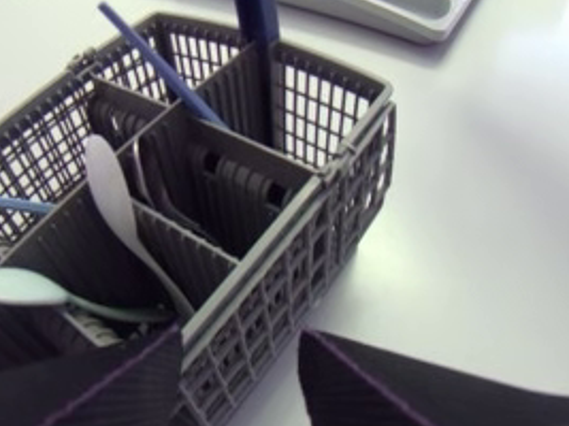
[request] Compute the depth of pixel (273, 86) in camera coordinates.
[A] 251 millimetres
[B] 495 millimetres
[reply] [A]
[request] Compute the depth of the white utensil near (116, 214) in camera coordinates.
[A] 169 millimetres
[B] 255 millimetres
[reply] [A]
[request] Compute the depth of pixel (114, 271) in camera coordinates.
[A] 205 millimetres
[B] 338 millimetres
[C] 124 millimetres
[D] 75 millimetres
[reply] [A]
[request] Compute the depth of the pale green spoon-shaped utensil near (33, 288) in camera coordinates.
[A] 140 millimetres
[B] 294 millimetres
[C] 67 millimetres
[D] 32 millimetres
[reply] [A]
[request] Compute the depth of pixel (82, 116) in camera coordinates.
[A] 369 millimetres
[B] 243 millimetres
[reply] [B]
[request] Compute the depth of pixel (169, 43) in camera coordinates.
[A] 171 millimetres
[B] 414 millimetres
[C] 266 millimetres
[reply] [C]
